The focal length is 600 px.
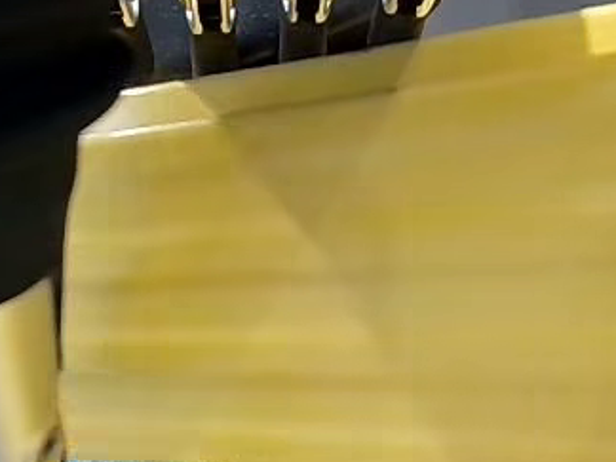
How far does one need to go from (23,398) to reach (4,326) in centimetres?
1.2

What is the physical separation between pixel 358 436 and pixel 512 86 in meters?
0.06

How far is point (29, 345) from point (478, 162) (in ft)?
0.23

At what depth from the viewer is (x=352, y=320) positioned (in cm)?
10.5

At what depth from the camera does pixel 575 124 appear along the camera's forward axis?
92 millimetres

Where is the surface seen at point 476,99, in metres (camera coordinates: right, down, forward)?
(0.026, -0.021, 0.095)

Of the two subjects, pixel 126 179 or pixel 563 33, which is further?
pixel 126 179

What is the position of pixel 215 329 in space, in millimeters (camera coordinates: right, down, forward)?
(-17, 19, 113)

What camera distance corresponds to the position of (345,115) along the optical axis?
101mm

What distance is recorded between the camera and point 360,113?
100mm

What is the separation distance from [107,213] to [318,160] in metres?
0.04

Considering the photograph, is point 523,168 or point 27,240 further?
point 523,168

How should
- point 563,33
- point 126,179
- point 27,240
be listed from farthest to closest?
point 126,179, point 563,33, point 27,240

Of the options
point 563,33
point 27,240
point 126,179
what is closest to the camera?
point 27,240

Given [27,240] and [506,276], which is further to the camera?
[506,276]

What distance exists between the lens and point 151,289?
0.377ft

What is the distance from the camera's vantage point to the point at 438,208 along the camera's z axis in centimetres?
9.8

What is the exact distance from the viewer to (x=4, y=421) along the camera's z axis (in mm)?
75

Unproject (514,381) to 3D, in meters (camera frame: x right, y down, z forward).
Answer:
(0.032, 0.023, 0.099)

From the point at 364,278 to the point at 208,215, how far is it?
3.0 cm

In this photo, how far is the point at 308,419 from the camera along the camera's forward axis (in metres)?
0.11

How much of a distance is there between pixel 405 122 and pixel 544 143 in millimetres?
21

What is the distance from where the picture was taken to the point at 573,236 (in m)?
0.09
